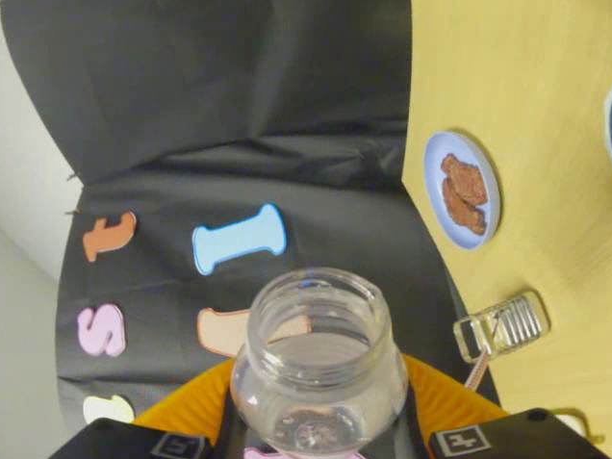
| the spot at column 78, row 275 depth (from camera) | 1118 mm |
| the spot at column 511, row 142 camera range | 330 mm |
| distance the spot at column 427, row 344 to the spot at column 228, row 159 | 1029 mm |
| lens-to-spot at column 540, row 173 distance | 290 mm |
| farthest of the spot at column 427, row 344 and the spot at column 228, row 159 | The spot at column 228, row 159 |
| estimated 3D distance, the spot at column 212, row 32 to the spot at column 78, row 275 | 1256 mm |
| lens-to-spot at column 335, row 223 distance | 878 mm |
